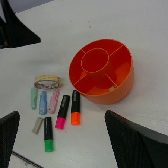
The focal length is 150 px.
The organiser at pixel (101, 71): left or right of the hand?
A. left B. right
B. right
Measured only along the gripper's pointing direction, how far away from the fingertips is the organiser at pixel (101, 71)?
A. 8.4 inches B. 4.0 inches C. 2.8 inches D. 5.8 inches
D. 5.8 inches
